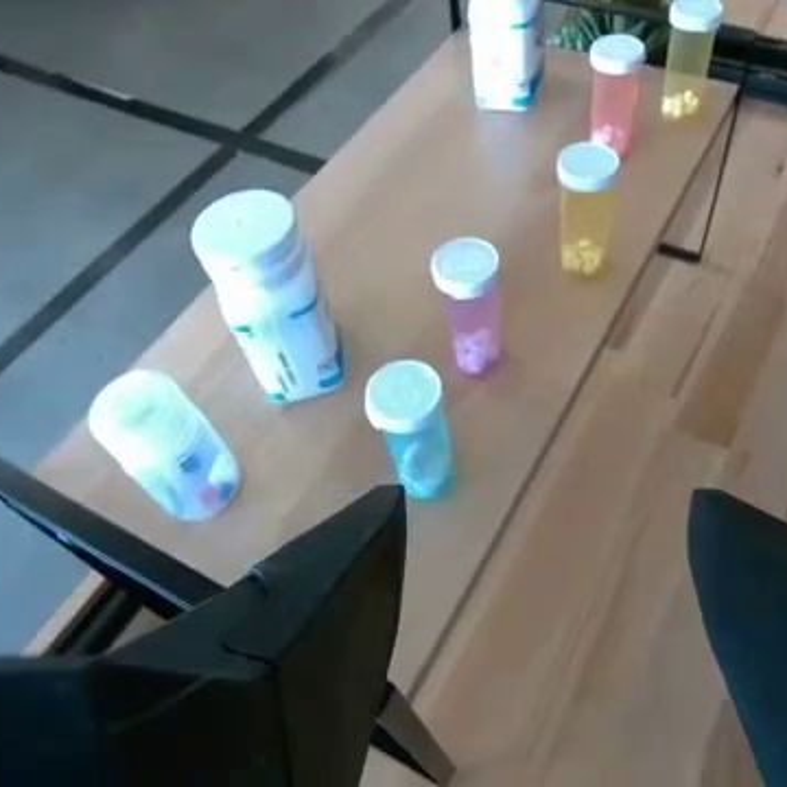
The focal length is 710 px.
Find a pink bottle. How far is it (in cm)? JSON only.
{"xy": [464, 261], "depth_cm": 27.7}
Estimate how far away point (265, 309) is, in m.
0.27
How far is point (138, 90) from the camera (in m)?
2.33
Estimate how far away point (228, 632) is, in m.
0.06
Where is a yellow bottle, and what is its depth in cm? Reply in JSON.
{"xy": [586, 165], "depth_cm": 30.6}
